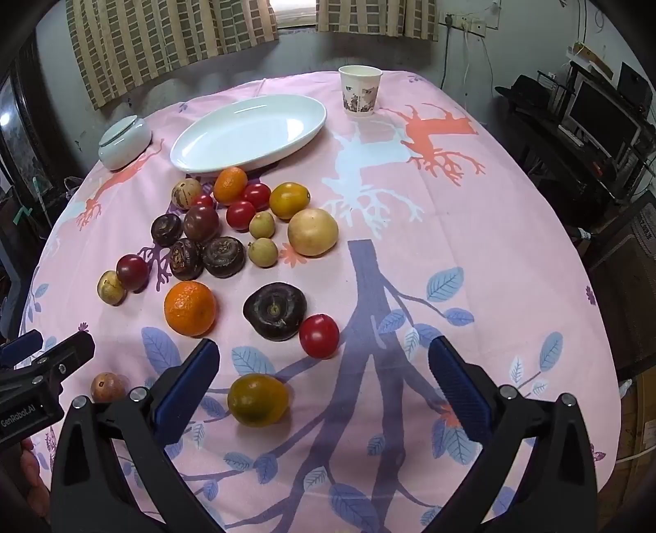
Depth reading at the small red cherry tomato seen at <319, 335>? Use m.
0.173 metres

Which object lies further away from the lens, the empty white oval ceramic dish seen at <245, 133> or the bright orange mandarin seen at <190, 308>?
the empty white oval ceramic dish

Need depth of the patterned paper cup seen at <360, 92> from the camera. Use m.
0.331 metres

